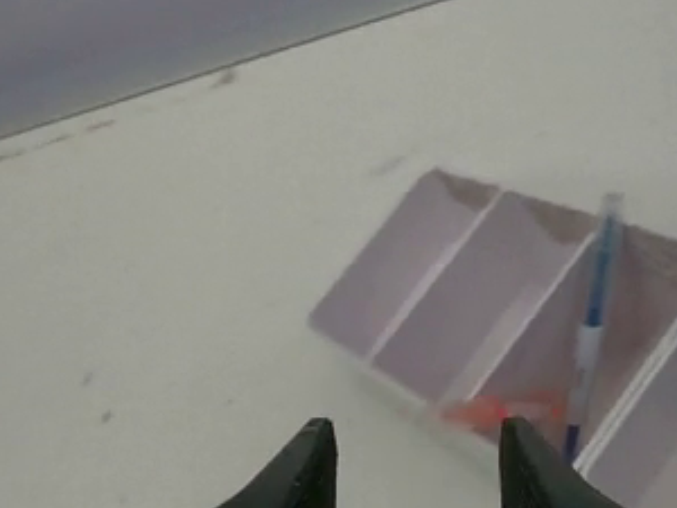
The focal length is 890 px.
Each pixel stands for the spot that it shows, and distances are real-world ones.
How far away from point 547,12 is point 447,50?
2.40 inches

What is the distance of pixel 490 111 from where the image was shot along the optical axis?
1.618 feet

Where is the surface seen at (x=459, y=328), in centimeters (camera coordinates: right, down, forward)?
(4.9, 3.0, 35.3)

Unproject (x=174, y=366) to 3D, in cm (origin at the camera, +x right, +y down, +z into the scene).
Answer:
(-8.7, 6.1, 48.3)

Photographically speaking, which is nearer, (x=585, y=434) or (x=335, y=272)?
(x=585, y=434)

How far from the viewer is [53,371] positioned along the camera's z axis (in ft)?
1.662

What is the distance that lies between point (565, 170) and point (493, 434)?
0.697 feet

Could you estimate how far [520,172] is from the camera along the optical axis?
47.0 centimetres

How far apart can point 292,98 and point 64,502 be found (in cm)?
26.0

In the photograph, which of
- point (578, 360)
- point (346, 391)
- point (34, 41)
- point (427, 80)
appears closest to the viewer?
point (578, 360)

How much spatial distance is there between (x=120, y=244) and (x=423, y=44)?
0.212m

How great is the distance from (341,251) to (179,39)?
20.2 cm

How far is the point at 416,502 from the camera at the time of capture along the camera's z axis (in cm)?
40.8

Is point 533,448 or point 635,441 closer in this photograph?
point 533,448

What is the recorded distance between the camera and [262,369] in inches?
18.34

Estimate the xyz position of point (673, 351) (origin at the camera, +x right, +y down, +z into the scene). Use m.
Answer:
(0.105, 0.030, 0.269)

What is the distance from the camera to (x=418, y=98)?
1.681 ft

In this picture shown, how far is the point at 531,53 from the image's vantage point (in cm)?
50.2

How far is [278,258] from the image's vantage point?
493 millimetres

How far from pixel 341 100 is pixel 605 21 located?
0.157 meters

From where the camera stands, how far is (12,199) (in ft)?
1.884

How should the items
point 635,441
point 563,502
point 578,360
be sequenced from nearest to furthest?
point 563,502 < point 635,441 < point 578,360

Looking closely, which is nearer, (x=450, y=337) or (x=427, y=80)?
(x=450, y=337)
